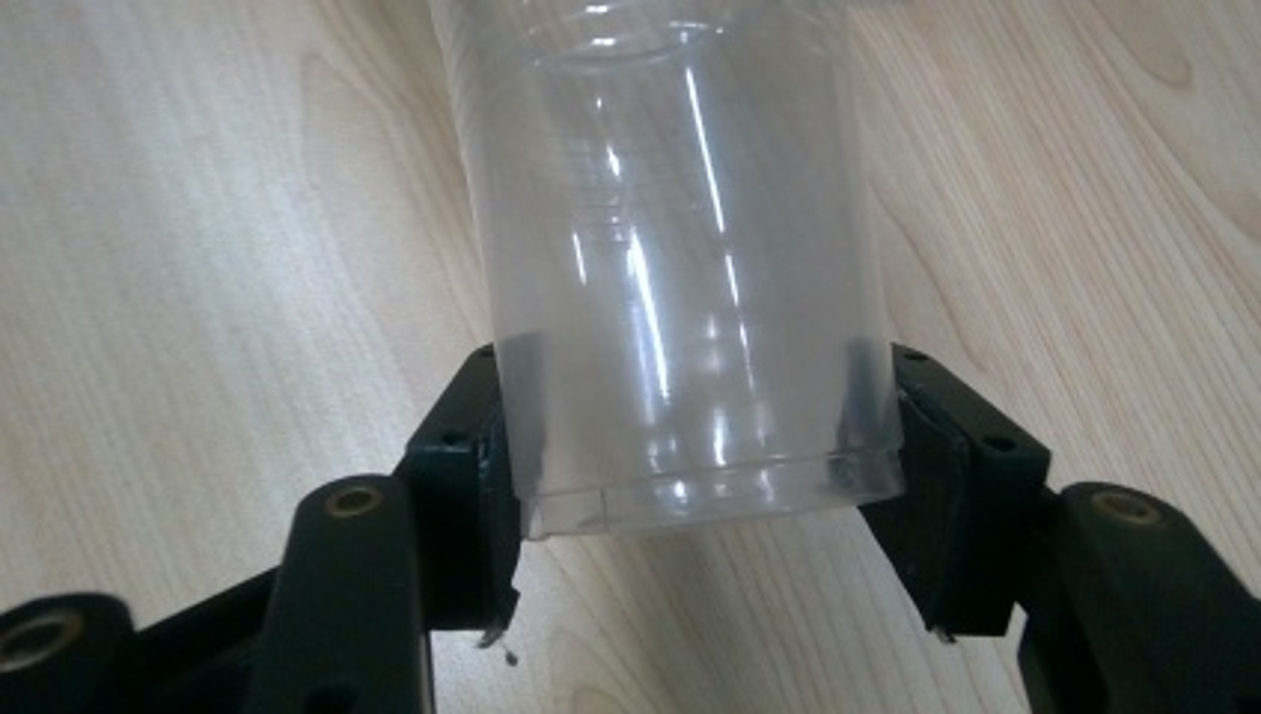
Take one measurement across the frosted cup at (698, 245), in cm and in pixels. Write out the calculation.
Physical size ≈ 4.8 cm
Edges: (489, 273), (863, 223)
Size in the image = √((863 - 489)² + (273 - 223)²) = 377 px
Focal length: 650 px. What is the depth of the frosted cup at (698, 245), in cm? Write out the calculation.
Depth = focal length · physical size / size in the image = 650 · 4.8 / 377 = 8.3 cm
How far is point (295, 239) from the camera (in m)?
0.162
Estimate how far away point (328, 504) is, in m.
0.066
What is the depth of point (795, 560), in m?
0.164
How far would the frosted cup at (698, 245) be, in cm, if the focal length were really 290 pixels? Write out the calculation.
Depth = focal length · physical size / size in the image = 290 · 4.8 / 377 = 3.7 cm
